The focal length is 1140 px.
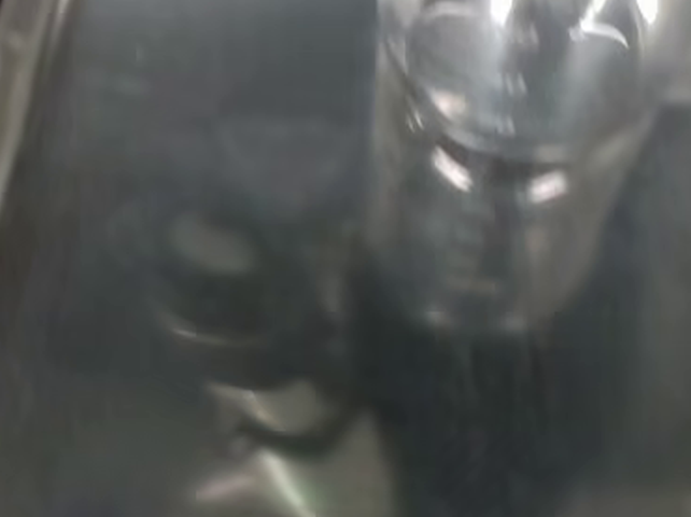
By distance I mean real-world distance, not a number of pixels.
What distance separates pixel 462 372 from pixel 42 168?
0.240 feet

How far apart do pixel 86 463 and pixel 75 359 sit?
1.6cm

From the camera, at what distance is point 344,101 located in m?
0.188

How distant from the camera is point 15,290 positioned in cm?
17.8

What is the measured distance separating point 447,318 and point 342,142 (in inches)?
1.34

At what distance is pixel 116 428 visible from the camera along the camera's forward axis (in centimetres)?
17.0

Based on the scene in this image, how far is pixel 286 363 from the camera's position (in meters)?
0.173

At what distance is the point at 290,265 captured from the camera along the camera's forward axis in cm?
17.8

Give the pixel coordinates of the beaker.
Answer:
(529, 77)

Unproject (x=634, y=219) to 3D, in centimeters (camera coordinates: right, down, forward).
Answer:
(4.6, -0.6, 18.0)

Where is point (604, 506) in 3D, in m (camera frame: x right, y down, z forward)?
(0.038, 0.037, 0.165)

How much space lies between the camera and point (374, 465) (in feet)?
0.548

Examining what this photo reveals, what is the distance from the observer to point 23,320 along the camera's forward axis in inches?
6.92

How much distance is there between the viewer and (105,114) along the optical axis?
0.617 ft

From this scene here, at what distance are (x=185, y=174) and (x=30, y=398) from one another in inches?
1.64
